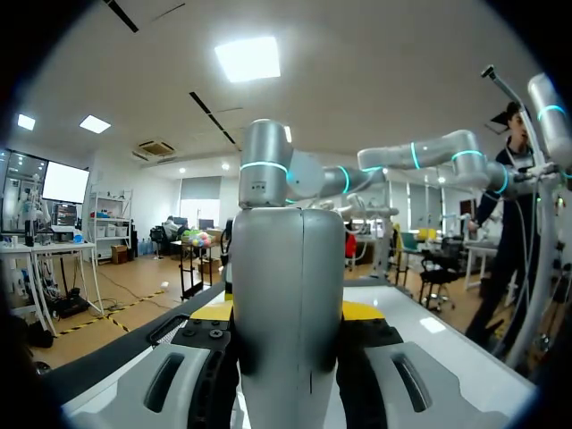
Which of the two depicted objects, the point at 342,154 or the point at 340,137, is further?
the point at 342,154

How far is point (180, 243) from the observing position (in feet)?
6.358

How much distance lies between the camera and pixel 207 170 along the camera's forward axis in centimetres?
473.5

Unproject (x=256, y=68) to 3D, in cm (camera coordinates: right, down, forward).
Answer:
(-34.3, -155.6, 144.2)

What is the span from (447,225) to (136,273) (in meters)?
7.272

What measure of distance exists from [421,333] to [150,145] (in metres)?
4.526

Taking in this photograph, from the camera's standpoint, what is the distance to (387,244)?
2.085 metres

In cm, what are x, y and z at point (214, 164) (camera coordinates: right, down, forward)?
(-190.1, -143.7, 434.7)

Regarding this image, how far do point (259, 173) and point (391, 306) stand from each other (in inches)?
19.06

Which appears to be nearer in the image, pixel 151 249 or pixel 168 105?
pixel 168 105

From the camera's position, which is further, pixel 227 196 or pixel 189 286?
pixel 227 196

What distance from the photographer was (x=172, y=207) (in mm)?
5052

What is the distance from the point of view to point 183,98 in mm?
1804

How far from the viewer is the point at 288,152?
1.259 feet

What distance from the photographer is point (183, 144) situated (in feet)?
10.578

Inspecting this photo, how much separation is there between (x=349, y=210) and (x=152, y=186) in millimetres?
5236

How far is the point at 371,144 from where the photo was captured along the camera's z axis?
3.264 meters
